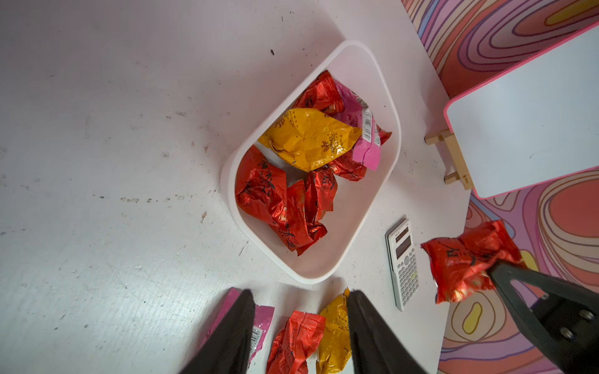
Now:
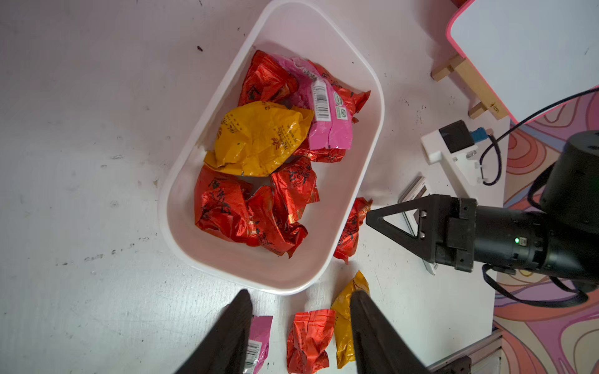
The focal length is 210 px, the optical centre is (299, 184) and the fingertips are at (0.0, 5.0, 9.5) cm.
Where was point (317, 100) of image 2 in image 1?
[365, 123]
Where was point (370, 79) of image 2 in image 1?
[394, 123]
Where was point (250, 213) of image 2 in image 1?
[286, 199]
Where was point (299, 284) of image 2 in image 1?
[312, 277]
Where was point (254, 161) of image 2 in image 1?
[302, 155]
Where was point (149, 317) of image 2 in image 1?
[159, 278]
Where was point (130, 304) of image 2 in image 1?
[146, 259]
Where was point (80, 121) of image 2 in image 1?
[163, 72]
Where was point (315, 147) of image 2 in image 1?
[355, 159]
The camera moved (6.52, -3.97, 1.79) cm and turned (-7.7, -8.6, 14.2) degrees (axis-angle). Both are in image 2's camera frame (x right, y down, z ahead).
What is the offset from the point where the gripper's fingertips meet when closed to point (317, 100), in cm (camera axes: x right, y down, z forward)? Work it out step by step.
Same point in image 1: (365, 123)
Lens distortion: small
Without the rotation = (365, 123) rotated by (7.7, 8.6, -14.2) degrees = (383, 66)
Parallax in x = 383 − 317 = 66 px
Pixels from centre = 383 − 299 = 84 px
Depth = (focal length × move right − pixels from centre × move ahead) / parallax = (210 × 6.52 − 84 × 1.79) / 66 = (1369.2 − 150.36) / 66 = 1218.84 / 66 = 18.5 cm
Right of the camera ≈ 1.6 cm
Down from the camera ≈ -6.9 cm
Offset = (right, down, depth) − fingertips = (1.6, -6.9, 18.5) − (0.0, 5.0, 9.5) = (1.6, -11.9, 9.0) cm
Between the fingers? no
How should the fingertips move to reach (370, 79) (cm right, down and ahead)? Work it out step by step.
Same point in image 1: (394, 123)
Lens distortion: small
Without the rotation = (394, 123) rotated by (7.7, 8.6, -14.2) degrees = (417, 55)
Parallax in x = 417 − 370 = 47 px
Pixels from centre = 417 − 299 = 118 px
Depth = (focal length × move right − pixels from centre × move ahead) / parallax = (210 × 6.52 − 118 × 1.79) / 47 = (1369.2 − 211.22) / 47 = 1157.98 / 47 = 24.6 cm
Right of the camera ≈ 8.3 cm
Down from the camera ≈ -11.5 cm
Offset = (right, down, depth) − fingertips = (8.3, -11.5, 24.6) − (0.0, 5.0, 9.5) = (8.3, -16.5, 15.1) cm
Between the fingers? no
